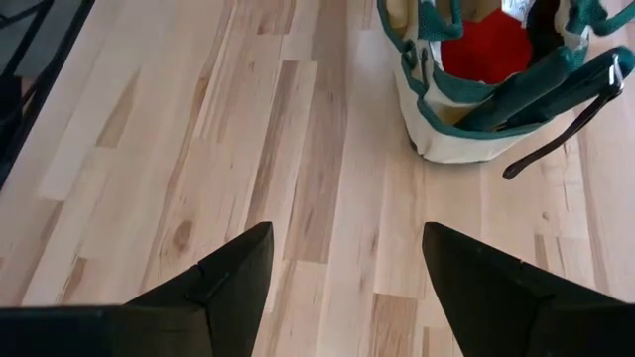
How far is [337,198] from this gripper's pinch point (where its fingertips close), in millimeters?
212

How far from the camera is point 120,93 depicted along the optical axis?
0.410 meters

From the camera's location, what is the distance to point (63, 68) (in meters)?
0.441

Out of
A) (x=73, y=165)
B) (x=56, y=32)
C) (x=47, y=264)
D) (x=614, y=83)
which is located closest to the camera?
(x=614, y=83)

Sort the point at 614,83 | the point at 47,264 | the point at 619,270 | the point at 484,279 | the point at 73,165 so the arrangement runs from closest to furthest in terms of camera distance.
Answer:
the point at 484,279 → the point at 614,83 → the point at 619,270 → the point at 47,264 → the point at 73,165

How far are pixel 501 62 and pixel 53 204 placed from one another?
480 millimetres

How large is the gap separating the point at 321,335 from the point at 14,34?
2.688 metres

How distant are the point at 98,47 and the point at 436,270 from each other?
0.536 meters

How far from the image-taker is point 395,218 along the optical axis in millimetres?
306

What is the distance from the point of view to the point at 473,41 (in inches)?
10.16

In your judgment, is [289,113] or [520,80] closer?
[520,80]

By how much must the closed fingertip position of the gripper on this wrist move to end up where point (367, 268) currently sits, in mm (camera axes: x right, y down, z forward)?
(30, 64, 185)

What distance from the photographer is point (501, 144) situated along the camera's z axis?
0.239 m

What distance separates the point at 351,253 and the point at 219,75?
268mm

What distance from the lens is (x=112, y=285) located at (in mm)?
324

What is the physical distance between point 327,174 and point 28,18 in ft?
8.646

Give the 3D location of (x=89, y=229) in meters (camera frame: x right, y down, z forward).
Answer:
(-0.257, 0.056, 0.350)

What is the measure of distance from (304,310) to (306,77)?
0.828 feet

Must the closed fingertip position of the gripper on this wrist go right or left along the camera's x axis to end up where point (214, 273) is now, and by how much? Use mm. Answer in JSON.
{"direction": "left", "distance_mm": 34}

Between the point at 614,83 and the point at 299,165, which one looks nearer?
the point at 614,83

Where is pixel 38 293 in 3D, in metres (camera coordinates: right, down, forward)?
(-0.299, 0.120, 0.333)

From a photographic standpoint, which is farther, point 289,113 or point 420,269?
point 289,113

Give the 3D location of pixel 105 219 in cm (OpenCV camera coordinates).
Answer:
(-24.0, 4.6, 35.1)

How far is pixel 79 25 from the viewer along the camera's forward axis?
0.467 m

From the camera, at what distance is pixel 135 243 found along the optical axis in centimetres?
33.6

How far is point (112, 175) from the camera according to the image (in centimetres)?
36.9

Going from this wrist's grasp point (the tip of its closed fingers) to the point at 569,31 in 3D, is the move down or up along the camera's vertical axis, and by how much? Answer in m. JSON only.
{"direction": "up", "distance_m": 0.106}
